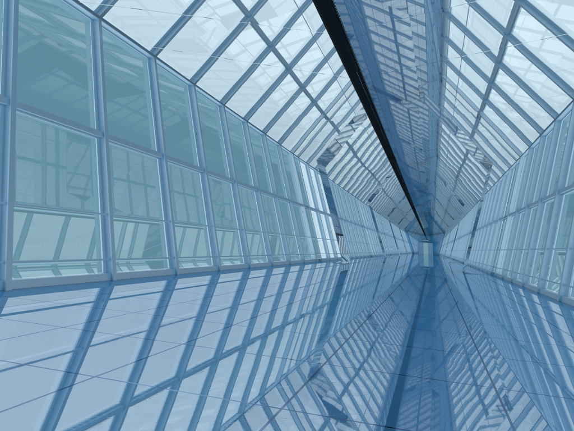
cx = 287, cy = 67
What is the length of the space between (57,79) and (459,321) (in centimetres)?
4837

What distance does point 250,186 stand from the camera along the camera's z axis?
14.7 m

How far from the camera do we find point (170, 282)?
740cm

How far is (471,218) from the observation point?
36.3m

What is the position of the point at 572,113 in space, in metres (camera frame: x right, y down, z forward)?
(7.01, 1.12, 11.65)

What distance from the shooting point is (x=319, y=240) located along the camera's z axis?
67.1 feet

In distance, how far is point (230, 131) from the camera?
1463 inches

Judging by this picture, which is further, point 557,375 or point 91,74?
point 91,74

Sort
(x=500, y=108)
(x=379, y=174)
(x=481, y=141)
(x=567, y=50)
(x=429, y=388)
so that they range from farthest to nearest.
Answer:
1. (x=379, y=174)
2. (x=481, y=141)
3. (x=500, y=108)
4. (x=567, y=50)
5. (x=429, y=388)

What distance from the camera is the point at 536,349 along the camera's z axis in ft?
13.2

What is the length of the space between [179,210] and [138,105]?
1217 cm

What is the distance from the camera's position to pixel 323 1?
6.24m

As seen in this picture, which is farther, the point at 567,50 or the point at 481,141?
the point at 481,141

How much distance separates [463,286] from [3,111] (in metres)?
10.2

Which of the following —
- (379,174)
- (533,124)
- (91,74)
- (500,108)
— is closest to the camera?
(500,108)

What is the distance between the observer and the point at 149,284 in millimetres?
6880

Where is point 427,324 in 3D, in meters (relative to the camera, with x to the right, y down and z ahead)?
(1.47, 2.68, 4.95)

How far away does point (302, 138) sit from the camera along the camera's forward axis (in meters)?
16.7

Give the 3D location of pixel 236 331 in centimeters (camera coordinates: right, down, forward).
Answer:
(-42, 217, 390)

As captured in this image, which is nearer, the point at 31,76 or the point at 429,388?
the point at 429,388

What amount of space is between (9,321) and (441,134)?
468 inches

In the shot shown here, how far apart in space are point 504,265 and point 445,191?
10.9 metres

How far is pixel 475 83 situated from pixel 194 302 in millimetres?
6893
